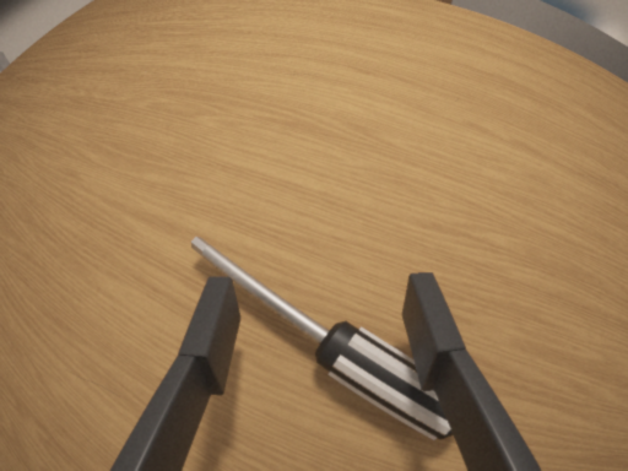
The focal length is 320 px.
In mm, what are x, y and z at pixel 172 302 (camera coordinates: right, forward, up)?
(-77, 162, -36)

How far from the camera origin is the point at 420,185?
0.630 ft

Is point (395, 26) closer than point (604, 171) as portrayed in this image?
No

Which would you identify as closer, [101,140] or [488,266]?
[488,266]

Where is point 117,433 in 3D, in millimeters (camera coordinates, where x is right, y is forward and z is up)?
(-103, 125, -103)

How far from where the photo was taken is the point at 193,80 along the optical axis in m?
0.264

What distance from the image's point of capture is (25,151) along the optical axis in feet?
0.803

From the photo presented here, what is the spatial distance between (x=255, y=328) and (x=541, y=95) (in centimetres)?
32.6

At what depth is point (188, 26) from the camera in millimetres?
337

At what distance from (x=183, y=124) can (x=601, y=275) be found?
32.4cm

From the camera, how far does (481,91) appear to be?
0.242 m

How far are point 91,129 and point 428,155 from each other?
11.54 inches

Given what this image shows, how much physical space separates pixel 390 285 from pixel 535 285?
89 mm

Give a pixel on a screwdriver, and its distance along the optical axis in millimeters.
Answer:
(350, 355), 123 millimeters

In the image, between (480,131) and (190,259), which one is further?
(480,131)

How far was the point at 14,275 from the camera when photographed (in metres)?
0.172

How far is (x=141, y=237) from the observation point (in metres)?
0.183

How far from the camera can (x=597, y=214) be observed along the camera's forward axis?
176mm
